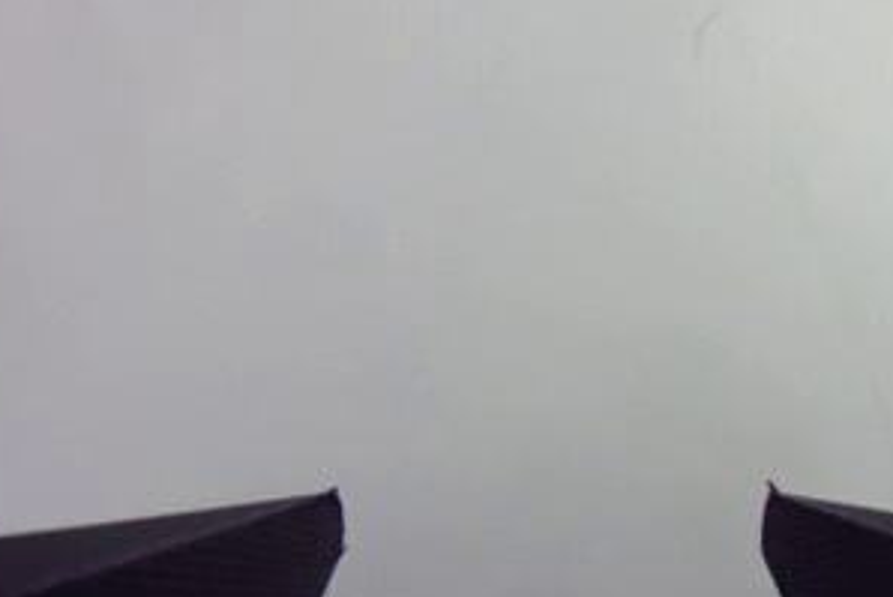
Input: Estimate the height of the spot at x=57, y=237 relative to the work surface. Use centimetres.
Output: 0.0 cm.
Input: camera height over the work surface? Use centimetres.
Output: 18.1 cm.
